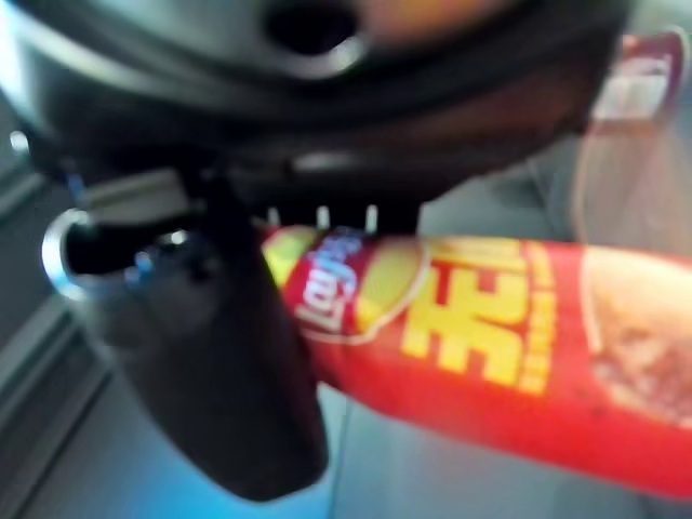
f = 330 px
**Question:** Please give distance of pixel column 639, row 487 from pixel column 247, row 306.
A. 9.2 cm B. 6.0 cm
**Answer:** A

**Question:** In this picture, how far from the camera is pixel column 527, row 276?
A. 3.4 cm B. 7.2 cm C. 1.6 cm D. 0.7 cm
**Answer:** B

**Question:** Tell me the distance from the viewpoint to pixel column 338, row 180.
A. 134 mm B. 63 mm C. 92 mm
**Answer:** B

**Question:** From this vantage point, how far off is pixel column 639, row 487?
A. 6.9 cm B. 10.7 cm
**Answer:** A

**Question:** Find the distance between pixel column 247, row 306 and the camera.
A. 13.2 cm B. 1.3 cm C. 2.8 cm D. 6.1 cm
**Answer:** D

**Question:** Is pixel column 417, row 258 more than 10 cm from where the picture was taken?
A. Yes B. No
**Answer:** B

